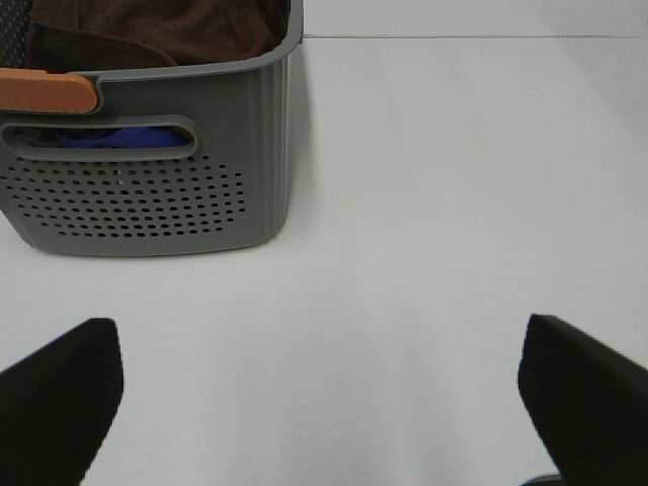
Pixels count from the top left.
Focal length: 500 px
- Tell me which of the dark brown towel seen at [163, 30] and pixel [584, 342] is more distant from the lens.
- The more distant is the dark brown towel seen at [163, 30].
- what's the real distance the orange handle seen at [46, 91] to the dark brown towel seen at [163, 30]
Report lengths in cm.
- About 25.6 cm apart.
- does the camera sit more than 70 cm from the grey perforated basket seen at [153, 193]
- Nope
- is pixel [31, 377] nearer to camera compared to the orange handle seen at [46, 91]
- Yep
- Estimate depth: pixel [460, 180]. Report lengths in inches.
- Around 20.6 in.
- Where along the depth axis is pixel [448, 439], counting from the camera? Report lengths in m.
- Roughly 0.349 m from the viewpoint.
